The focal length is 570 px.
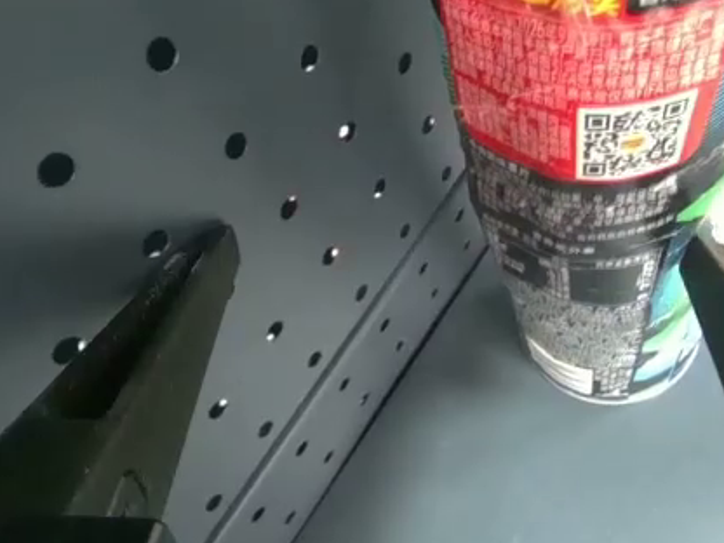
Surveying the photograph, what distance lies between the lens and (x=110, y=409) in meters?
0.082

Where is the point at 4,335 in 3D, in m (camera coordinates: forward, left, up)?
(0.103, 0.061, -0.011)

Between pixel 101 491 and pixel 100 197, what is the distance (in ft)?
0.174

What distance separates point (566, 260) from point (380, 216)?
0.068 m

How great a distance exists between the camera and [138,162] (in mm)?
108

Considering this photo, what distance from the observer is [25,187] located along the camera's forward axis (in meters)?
0.096

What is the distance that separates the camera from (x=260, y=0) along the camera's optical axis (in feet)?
0.364

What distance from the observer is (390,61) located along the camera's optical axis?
147 millimetres

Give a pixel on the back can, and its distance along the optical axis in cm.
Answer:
(604,173), 9.6 cm

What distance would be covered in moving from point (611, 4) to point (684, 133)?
2.8 centimetres

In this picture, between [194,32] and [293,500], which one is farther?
[293,500]

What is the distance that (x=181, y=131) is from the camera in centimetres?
11.1

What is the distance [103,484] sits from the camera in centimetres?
7.4

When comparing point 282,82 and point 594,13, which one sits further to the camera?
point 282,82

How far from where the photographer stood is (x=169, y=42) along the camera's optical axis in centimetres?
10.2

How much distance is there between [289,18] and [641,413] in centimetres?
18.1

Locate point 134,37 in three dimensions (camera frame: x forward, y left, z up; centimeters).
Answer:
(9.7, 3.7, 3.8)
